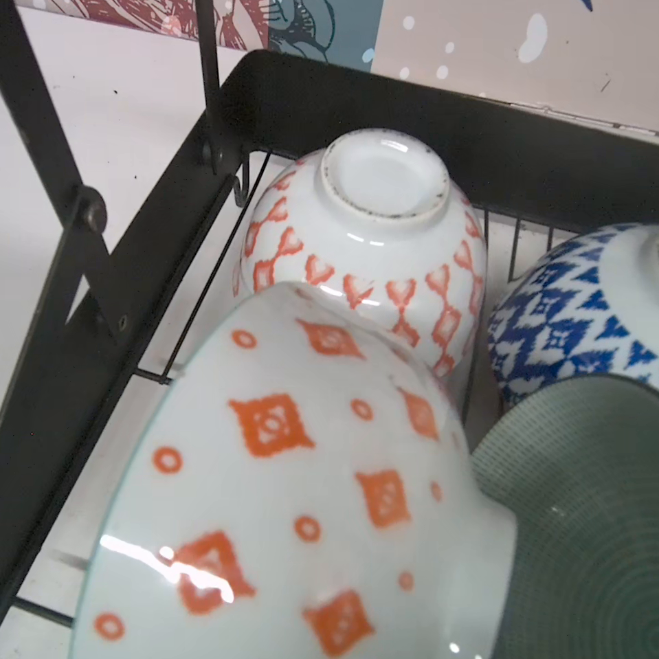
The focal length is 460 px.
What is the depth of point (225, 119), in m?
0.215
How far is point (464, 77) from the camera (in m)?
0.366
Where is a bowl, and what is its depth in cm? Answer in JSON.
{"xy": [295, 587], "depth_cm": 6.6}
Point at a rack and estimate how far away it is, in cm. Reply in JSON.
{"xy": [548, 175], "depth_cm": 23.2}
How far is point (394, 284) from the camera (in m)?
0.167
